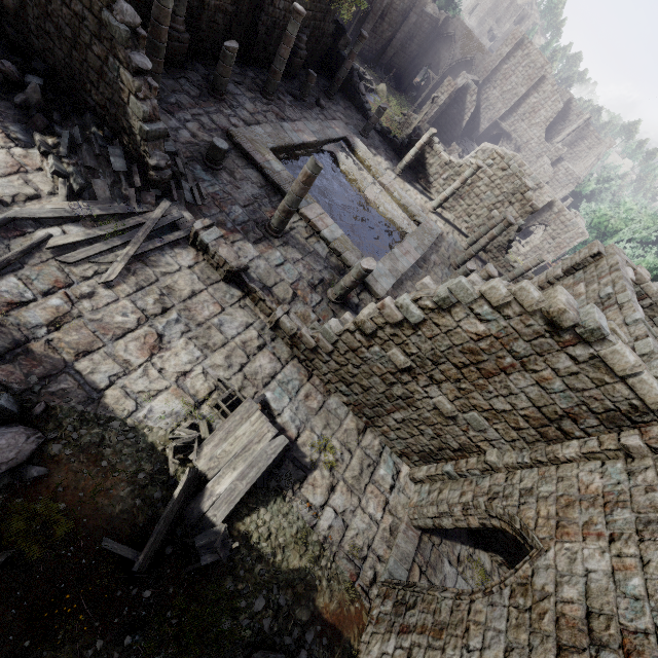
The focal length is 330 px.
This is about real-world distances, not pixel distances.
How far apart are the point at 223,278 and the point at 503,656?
10.4 meters

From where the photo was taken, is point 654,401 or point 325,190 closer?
point 654,401

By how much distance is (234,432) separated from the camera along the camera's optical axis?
25.4 ft

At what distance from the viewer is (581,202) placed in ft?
166

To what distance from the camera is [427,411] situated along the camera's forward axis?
9.11 meters

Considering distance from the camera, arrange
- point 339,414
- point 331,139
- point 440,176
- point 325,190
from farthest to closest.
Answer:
point 440,176 > point 331,139 > point 325,190 > point 339,414

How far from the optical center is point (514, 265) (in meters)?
24.4

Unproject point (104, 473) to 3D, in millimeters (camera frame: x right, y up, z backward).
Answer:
(-4460, -2868, -6531)

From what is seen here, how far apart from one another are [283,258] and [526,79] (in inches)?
1933

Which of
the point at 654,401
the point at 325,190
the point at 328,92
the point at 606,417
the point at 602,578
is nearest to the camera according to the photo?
the point at 602,578

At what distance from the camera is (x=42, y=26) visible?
29.1 ft

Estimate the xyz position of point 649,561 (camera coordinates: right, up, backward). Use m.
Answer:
(4.80, -3.49, -4.93)

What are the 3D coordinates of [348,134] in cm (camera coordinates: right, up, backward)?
(118, 1204, -2033)

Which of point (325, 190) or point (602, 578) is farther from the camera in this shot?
point (325, 190)

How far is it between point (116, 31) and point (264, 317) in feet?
25.6

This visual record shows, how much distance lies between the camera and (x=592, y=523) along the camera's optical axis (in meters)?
5.89

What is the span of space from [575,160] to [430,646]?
65625mm

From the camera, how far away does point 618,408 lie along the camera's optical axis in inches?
251

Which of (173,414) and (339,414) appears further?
(339,414)

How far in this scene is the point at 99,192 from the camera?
30.0ft

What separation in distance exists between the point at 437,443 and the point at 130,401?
26.6 feet

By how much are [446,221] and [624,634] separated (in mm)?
22470

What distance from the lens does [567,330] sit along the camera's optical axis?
620 cm
